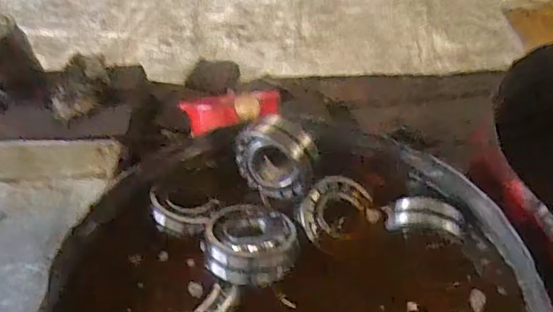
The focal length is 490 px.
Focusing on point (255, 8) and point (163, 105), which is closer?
point (163, 105)

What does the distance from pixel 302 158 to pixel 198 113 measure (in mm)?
303

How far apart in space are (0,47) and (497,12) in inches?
56.07

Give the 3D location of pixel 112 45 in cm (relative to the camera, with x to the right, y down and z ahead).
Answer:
(-48.3, -32.6, 144.9)

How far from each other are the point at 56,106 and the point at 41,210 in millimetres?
282

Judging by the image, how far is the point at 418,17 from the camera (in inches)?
62.38

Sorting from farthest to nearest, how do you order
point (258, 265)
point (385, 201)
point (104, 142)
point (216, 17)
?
point (216, 17) > point (104, 142) > point (385, 201) > point (258, 265)

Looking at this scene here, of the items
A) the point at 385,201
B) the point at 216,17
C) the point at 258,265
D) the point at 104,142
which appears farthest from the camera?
the point at 216,17

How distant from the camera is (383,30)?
5.023 ft

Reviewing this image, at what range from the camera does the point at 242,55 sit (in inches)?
57.14

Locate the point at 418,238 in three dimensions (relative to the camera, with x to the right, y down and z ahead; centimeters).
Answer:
(18.1, 10.6, 63.0)

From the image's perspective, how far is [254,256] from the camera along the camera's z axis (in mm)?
594

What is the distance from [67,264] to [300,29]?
1.11 metres

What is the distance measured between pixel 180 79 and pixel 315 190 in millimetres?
741

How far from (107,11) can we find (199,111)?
36.72 inches

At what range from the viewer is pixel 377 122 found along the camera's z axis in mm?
1183

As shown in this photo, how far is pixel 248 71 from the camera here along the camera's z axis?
1375 mm

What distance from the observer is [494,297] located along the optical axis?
1.872ft

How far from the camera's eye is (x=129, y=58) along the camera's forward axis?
4.604 feet

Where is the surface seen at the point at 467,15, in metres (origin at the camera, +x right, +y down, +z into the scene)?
(0.614, -0.452, 1.588)

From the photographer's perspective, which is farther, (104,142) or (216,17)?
(216,17)

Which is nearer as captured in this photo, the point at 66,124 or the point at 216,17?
the point at 66,124

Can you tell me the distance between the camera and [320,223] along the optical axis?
2.138 ft
